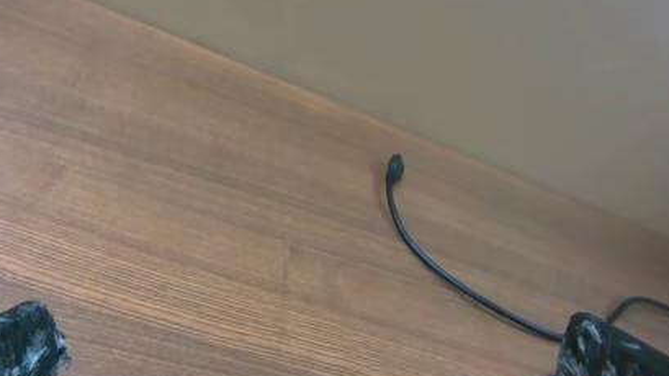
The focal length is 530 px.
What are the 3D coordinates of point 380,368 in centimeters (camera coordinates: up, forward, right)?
(-11.2, 34.0, 2.8)

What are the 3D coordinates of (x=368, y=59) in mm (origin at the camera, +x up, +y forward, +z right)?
(150, 613, 40)

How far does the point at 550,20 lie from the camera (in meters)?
0.59

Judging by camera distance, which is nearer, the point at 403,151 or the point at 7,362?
the point at 7,362

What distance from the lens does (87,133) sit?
0.38 meters

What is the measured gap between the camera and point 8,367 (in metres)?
0.08

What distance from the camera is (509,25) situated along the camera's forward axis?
595 mm

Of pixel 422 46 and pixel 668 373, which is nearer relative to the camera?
pixel 668 373

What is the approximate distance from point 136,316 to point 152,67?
291 millimetres

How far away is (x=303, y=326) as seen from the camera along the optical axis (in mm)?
339

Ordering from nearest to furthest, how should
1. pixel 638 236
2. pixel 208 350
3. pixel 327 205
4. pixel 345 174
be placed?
pixel 208 350
pixel 327 205
pixel 345 174
pixel 638 236

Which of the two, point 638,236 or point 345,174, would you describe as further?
point 638,236

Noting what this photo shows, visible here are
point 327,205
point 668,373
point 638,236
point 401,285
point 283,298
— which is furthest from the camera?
point 638,236

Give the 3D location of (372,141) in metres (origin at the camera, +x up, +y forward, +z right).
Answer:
(0.053, 0.594, 0.041)

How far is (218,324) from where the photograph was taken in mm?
308

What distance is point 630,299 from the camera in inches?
22.32

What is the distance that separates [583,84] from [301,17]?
34.8cm

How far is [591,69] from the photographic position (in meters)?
0.63

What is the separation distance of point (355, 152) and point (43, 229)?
322 mm

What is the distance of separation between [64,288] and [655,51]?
65.6 centimetres

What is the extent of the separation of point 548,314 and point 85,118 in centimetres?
42.1

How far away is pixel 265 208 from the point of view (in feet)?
1.35

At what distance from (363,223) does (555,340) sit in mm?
183
